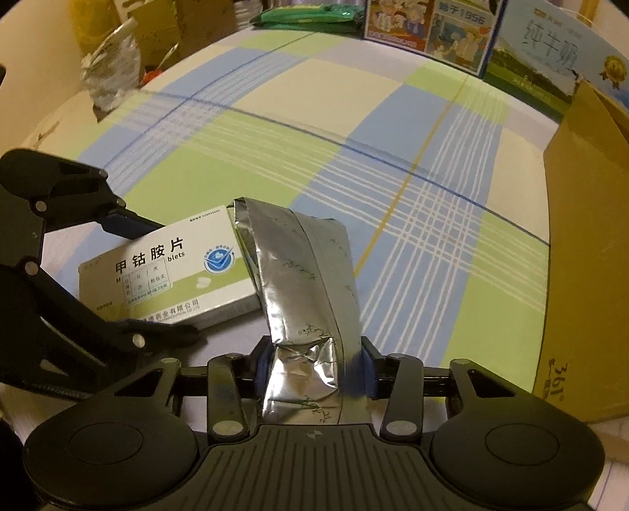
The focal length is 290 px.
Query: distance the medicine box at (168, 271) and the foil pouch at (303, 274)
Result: around 99 millimeters
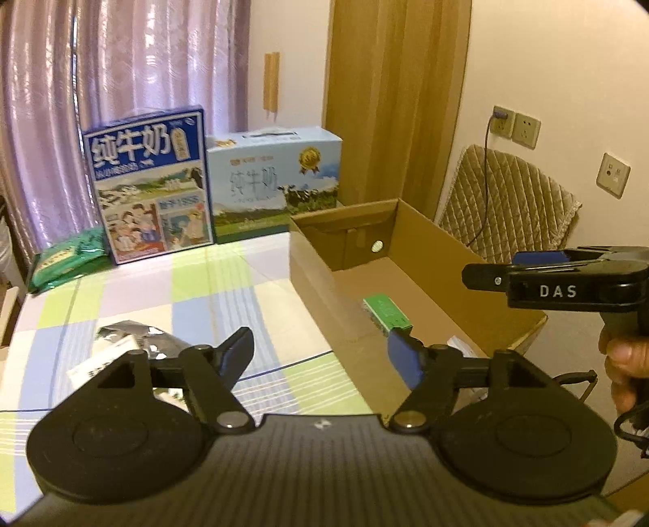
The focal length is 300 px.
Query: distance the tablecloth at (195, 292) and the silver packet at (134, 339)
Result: around 190 millimeters
